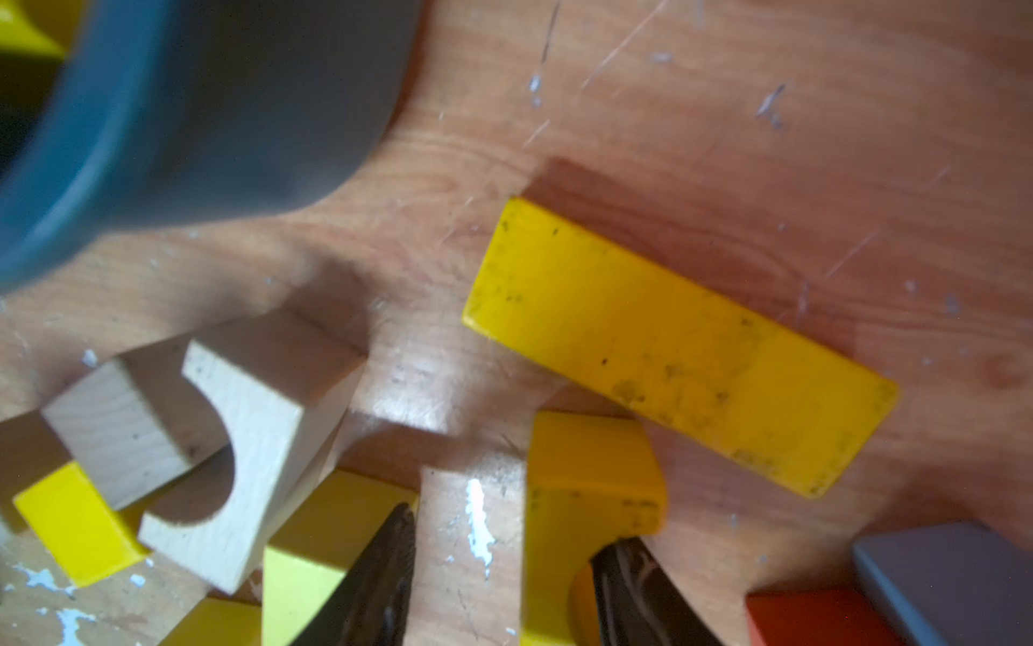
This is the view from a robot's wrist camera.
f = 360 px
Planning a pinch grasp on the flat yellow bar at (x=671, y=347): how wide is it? 2.9 centimetres
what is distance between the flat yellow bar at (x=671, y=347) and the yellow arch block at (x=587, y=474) 3.1 centimetres
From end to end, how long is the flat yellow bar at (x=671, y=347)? 8.9 centimetres
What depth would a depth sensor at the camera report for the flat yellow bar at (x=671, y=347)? 7.8 centimetres
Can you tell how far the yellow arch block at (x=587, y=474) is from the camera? 7.6 centimetres
